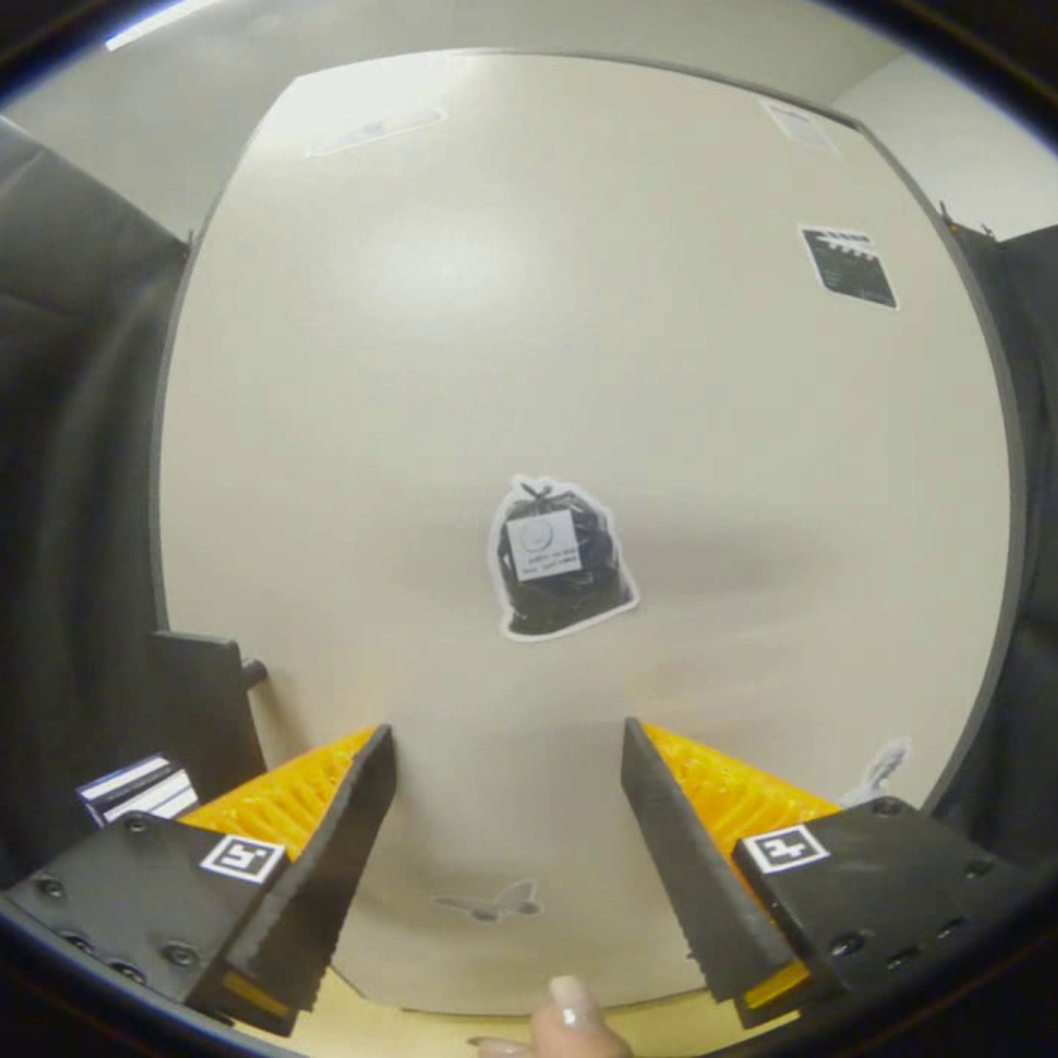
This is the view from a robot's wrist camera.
From this photo, how wide is the black bag? In mm, please. Roughly is fine. Digits only. 37
What's the camera's distance to the black bag? In mm, please. Roughly is fine. Digits only. 153
